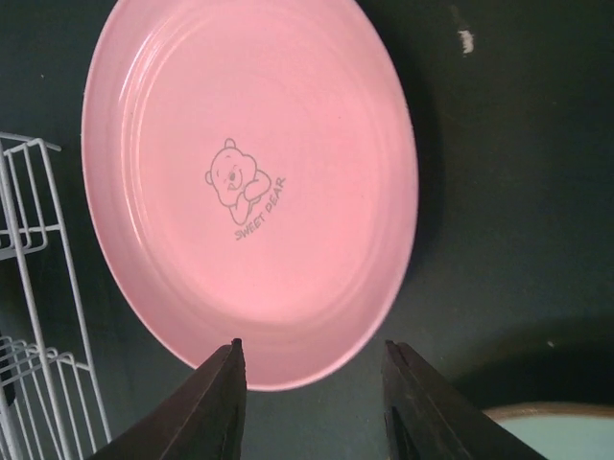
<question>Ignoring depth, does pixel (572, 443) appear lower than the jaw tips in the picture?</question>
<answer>yes</answer>
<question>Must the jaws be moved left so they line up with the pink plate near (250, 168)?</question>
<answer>yes</answer>
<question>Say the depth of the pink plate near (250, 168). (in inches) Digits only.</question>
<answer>7.3</answer>
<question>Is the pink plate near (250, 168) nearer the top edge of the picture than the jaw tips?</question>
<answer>yes</answer>
